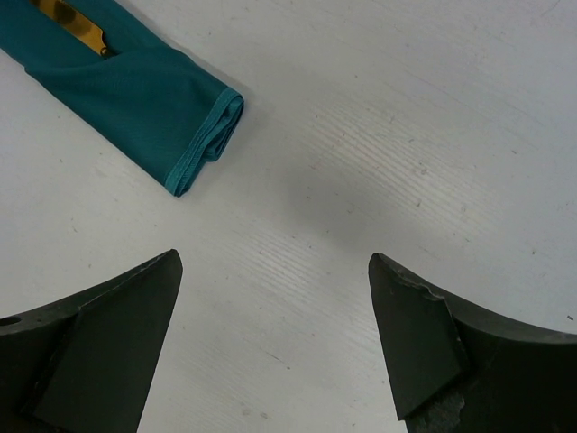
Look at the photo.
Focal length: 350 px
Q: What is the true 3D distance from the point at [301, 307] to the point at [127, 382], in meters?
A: approx. 0.178 m
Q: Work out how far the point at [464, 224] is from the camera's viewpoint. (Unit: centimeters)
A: approx. 24.1 cm
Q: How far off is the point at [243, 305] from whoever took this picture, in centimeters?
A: approx. 27.7 cm
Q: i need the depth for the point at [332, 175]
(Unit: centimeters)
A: approx. 25.2 cm
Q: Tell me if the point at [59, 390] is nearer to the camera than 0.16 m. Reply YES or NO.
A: YES
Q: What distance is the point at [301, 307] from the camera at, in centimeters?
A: approx. 26.9 cm
